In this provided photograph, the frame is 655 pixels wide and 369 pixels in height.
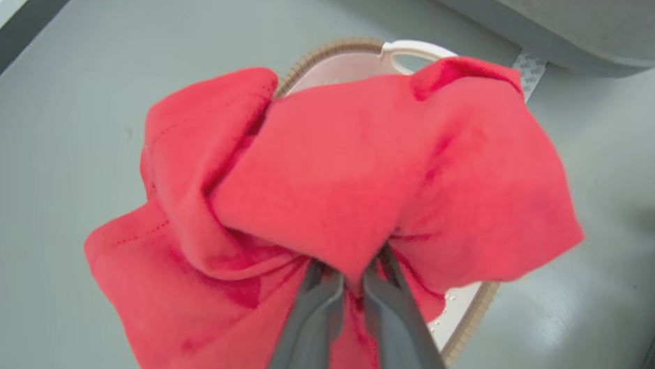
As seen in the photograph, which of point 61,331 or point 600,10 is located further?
point 61,331

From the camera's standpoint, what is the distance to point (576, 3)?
31.1 cm

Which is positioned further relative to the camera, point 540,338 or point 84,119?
point 84,119

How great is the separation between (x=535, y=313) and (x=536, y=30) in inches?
12.85

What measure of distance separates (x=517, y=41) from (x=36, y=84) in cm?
69.0

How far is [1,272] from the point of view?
462 mm

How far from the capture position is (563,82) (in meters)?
0.457

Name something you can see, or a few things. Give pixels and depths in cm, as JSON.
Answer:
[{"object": "basket", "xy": [354, 58], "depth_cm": 31.7}]

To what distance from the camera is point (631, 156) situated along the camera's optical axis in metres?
0.421

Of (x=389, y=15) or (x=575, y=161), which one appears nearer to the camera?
(x=575, y=161)

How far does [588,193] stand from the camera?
0.416 m

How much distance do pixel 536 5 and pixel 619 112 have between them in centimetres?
22.8

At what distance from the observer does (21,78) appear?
21.52 inches

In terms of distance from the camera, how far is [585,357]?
36.7cm

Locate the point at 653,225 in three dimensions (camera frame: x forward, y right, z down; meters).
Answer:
(0.393, 0.415, 0.050)

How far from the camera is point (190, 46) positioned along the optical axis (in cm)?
53.8

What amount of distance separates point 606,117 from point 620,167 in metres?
0.071

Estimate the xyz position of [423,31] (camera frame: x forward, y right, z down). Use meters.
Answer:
(0.496, 0.139, -0.218)
